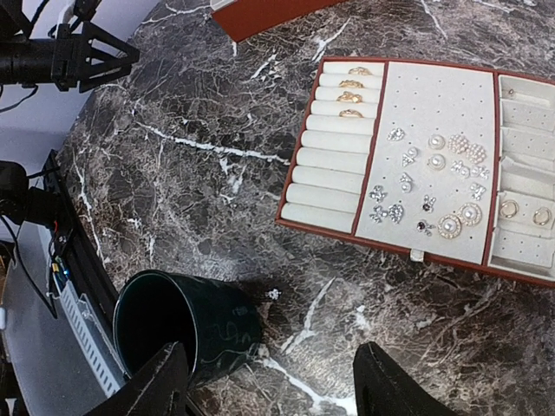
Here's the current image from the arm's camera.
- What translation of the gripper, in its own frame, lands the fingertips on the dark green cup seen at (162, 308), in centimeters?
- 9 cm left, then 8 cm down, then 10 cm forward
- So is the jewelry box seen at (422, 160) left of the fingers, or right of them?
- right
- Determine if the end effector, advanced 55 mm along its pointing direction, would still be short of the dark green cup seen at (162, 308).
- yes
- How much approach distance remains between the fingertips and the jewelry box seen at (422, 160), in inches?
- 5 in
